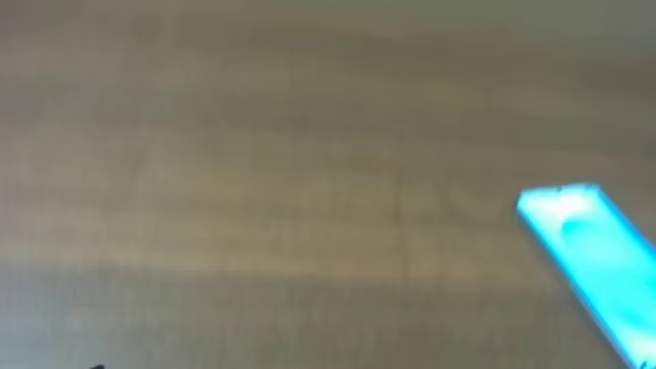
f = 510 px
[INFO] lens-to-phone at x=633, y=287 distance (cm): 27.7
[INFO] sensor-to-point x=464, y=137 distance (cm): 39.4
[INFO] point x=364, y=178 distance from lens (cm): 34.1
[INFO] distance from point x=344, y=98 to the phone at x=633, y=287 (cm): 25.3
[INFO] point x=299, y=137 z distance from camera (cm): 36.8
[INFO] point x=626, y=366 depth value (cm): 24.5
